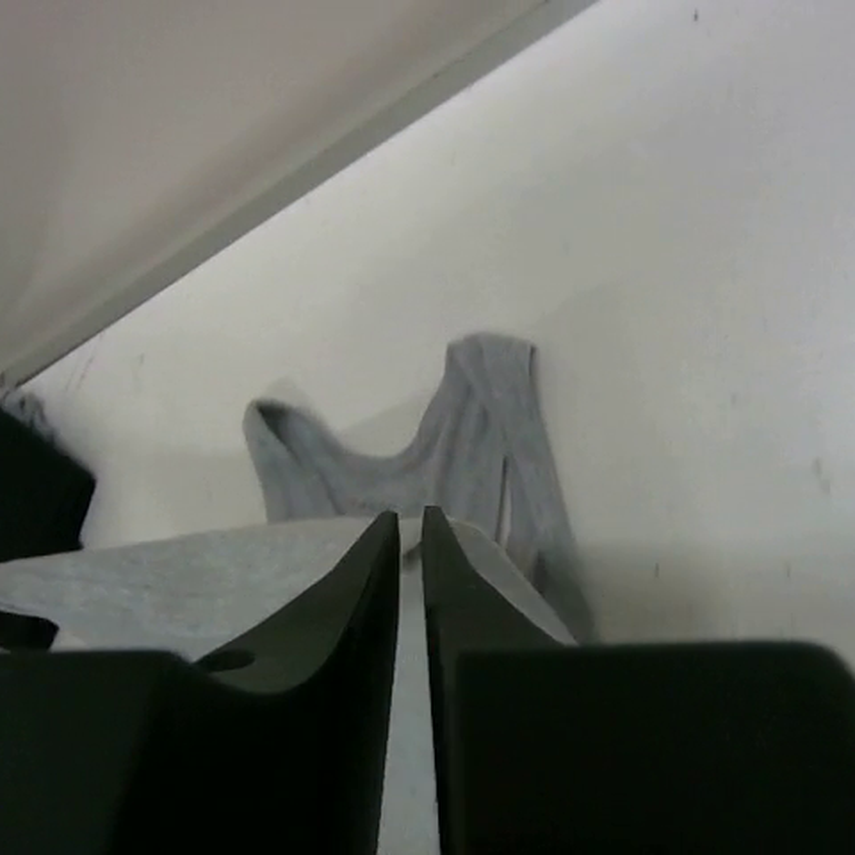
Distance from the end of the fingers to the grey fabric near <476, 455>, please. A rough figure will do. 213 millimetres
